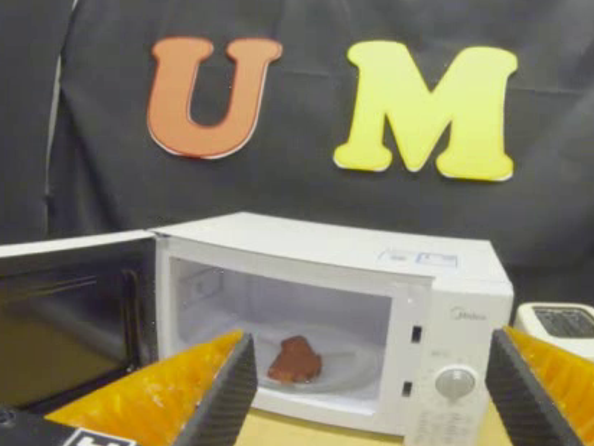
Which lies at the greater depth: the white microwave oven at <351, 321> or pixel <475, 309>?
the white microwave oven at <351, 321>
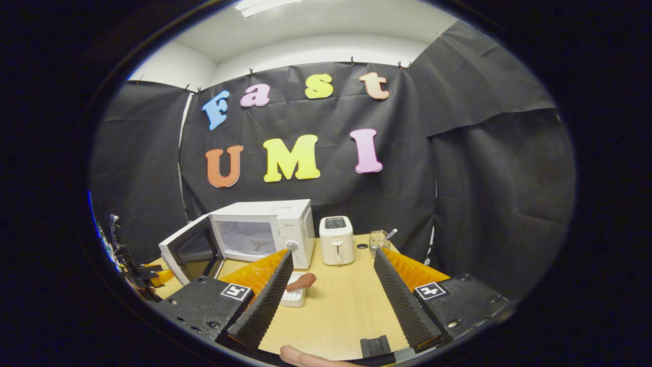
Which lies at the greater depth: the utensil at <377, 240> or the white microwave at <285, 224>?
the utensil
